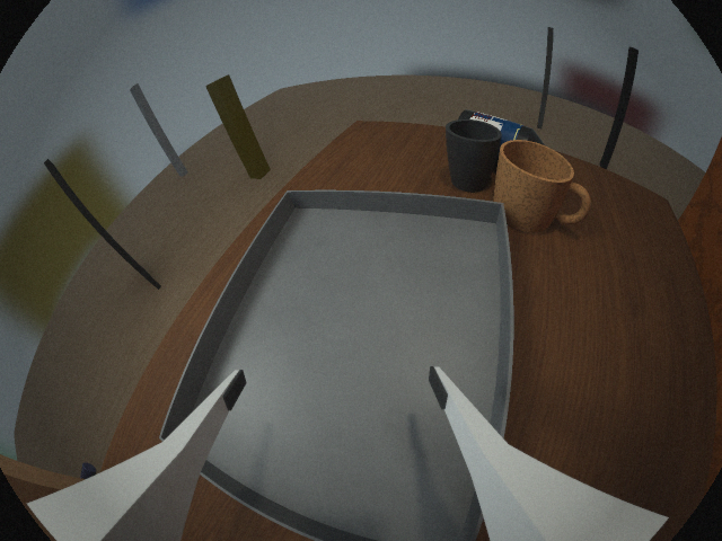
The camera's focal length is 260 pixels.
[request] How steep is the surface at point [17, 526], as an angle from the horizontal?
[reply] approximately 90 degrees
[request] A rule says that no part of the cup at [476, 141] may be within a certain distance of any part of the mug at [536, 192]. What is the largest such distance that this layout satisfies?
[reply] approximately 0.5 cm
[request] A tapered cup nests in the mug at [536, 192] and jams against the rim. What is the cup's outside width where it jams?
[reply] approximately 7.1 cm
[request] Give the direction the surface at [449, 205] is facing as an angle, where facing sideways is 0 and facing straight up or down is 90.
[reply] approximately 0 degrees
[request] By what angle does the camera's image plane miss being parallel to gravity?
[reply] approximately 53 degrees
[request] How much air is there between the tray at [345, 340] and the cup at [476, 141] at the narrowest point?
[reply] approximately 4.3 cm
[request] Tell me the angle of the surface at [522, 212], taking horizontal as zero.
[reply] approximately 86 degrees
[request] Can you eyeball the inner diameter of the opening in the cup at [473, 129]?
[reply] approximately 5.3 cm
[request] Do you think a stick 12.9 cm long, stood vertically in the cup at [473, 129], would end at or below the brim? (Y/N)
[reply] N
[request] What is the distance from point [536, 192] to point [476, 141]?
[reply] approximately 7.5 cm
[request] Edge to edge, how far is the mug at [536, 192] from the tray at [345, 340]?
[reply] approximately 0.6 cm
